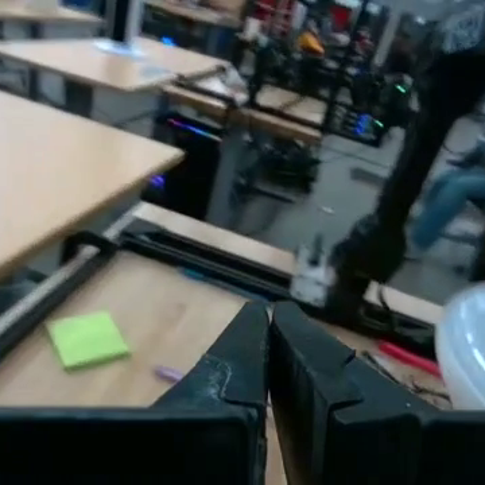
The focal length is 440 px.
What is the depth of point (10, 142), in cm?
101.3
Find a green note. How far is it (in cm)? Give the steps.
Position in the image: (88, 341)
Opposite edges: (55, 347), (119, 331)
Size in the image = sqrt((119 - 55)^2 + (347 - 331)^2) = 66 px
Actual size ≈ 7.5 cm
Distance = focal length * actual size / size in the image = 440 * 7.5 / 66 = 50.0 cm
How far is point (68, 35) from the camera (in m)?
2.881
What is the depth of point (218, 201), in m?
2.311
